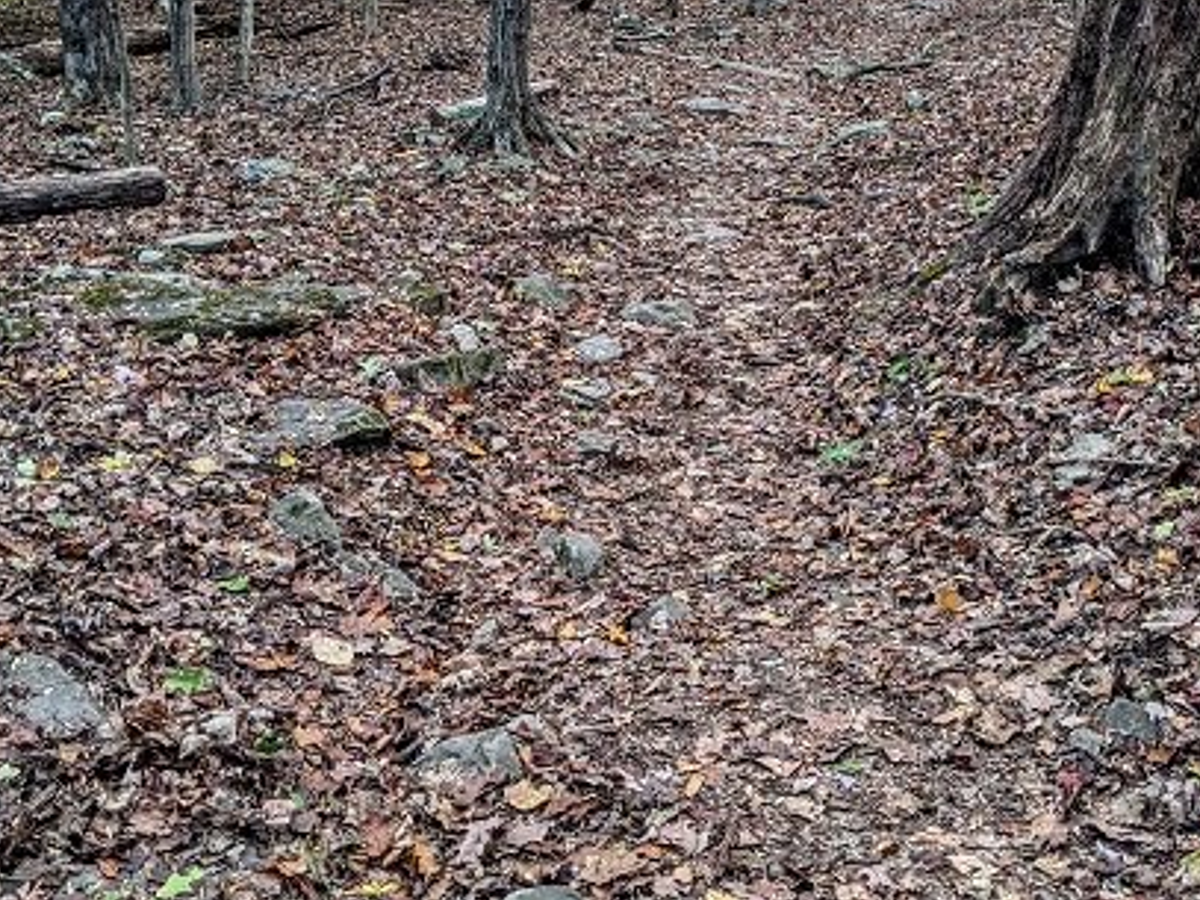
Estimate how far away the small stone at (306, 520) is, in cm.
480.5
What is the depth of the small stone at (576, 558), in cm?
503.1
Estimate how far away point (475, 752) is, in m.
3.746
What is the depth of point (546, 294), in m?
7.520
